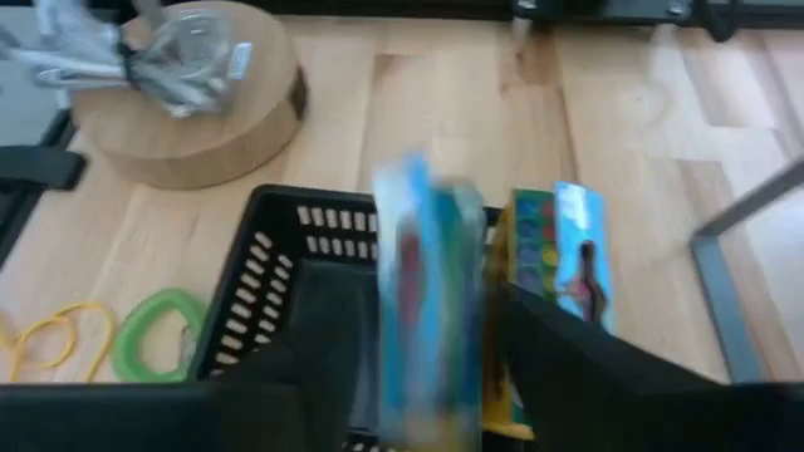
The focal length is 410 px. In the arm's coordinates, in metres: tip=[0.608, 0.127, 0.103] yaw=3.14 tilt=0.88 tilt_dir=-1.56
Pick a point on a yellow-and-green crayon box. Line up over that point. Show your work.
Yellow-and-green crayon box: at (427, 301)
Spot straight below the gripper: (437, 297)
Gap right in the image ≈ -0.003 m
Gap up in the image ≈ -0.003 m
Image right, in the arm's axes = (cos(yaw), sin(yaw)) = (cos(3.14), sin(3.14)) = (-1.000, 0.002)
Image up, in the arm's axes = (-sin(yaw), cos(yaw)) = (-0.002, -1.000)
Move = gap right · image right + gap up · image up = -0.003 · (-1.000, 0.002) + (-0.003) · (-0.002, -1.000) = (0.003, 0.003) m
Goal = tip + move = (0.608, 0.127) + (0.003, 0.003) = (0.611, 0.130) m
Distance to move = √(0.003² + 0.003²) = 0.004 m
Lined up to begin with (within 0.02 m)? 0.004 < 0.02, so yes
